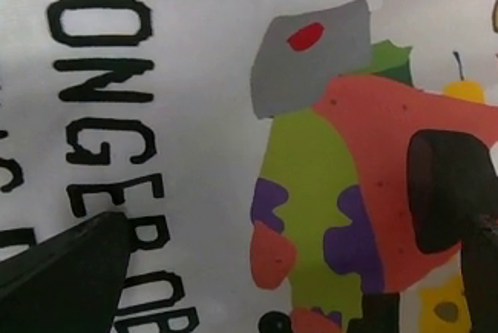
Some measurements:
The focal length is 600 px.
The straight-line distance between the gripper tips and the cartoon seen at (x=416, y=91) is 0.046 m.
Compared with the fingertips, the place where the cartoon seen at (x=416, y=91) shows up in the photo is higher.
